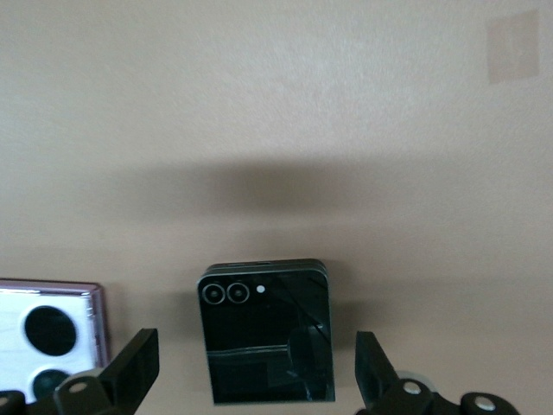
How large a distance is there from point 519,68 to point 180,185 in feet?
0.591

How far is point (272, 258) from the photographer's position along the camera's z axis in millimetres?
189

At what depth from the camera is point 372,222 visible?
181 mm

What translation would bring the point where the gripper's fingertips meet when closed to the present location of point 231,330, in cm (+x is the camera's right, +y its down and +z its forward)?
(-1.6, 0.3, 1.8)

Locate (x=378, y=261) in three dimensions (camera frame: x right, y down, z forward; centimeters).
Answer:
(5.5, 2.8, 18.6)

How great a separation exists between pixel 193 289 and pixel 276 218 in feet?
0.215

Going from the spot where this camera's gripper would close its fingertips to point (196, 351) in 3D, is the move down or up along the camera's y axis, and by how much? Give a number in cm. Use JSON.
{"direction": "down", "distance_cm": 2.4}

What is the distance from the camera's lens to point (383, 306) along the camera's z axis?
192 mm

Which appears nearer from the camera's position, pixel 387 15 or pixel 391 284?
pixel 387 15

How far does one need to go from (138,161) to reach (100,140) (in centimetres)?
2.3

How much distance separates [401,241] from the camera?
183 mm

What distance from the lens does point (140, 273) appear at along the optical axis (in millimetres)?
196

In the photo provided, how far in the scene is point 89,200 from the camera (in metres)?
0.188

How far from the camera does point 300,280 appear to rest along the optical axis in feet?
0.574

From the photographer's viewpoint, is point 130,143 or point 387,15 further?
point 130,143

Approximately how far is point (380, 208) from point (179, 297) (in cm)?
12.7

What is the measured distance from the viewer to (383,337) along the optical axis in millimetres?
196

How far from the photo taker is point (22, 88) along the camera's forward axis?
17.6 cm

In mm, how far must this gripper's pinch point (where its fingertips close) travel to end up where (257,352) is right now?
26

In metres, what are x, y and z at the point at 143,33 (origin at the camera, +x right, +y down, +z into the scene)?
(-0.068, -0.089, 0.166)

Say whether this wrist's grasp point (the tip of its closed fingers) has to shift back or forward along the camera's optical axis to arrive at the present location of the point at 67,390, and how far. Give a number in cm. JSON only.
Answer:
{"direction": "back", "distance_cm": 6.2}

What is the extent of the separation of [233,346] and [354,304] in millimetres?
72

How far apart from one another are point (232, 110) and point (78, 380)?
132 millimetres

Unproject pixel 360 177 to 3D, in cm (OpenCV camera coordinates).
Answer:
(4.3, -1.8, 17.7)
